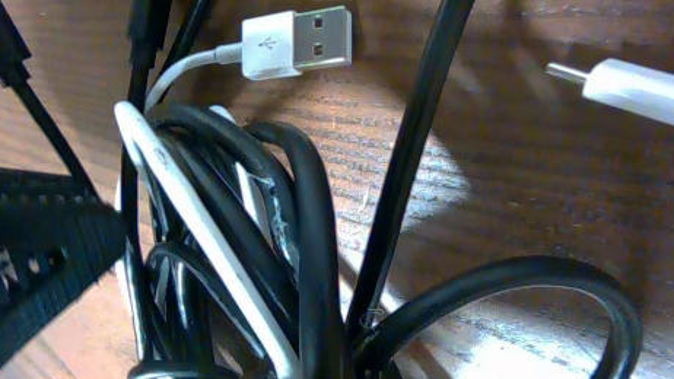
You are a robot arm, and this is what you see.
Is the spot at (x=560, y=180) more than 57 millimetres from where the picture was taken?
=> yes
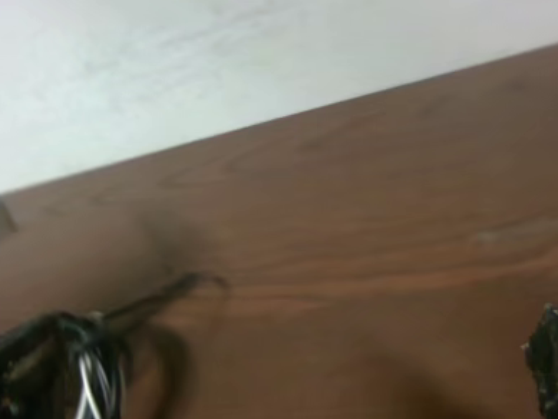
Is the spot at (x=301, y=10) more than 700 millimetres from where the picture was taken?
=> no
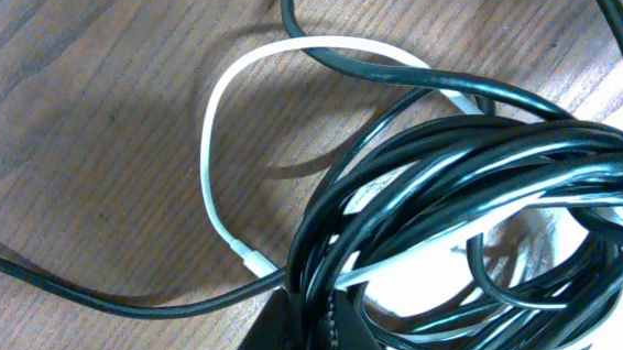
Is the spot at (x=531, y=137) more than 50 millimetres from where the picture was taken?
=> yes
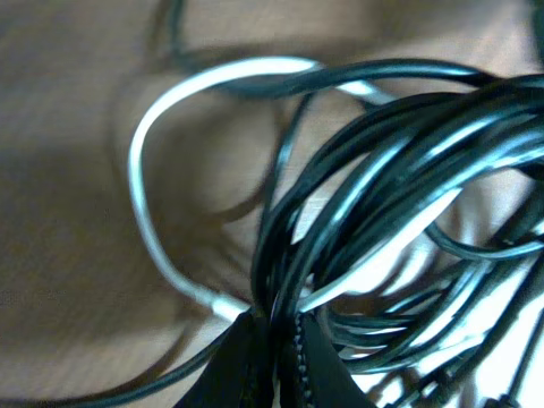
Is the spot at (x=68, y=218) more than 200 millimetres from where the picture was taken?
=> no
